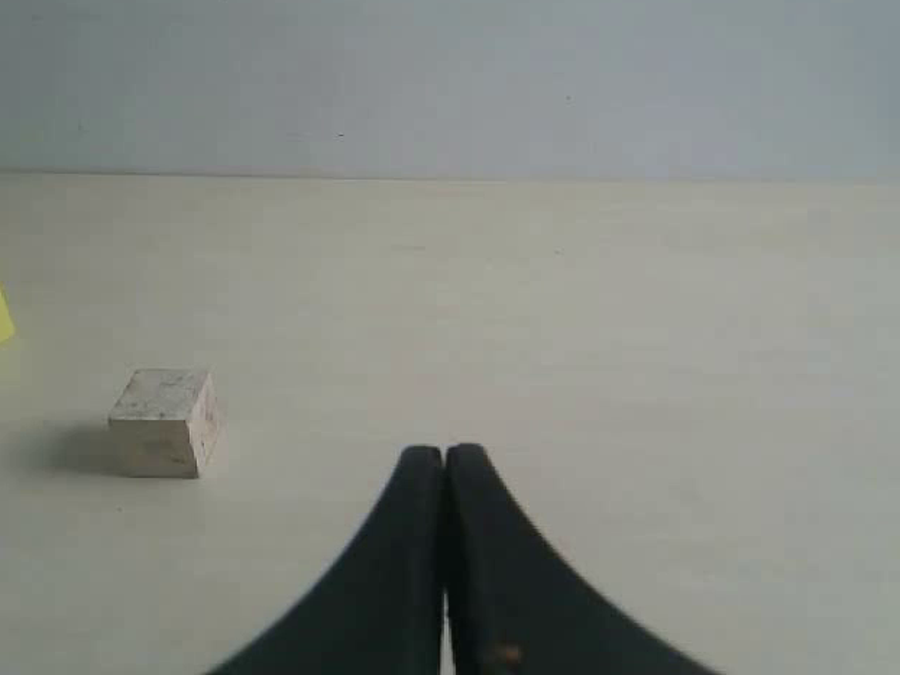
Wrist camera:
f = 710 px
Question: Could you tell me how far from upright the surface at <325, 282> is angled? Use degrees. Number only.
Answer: 90

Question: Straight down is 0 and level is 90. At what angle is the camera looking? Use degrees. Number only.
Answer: 54

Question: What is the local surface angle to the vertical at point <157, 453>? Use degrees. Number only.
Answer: 0

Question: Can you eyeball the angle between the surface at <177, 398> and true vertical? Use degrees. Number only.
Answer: 89

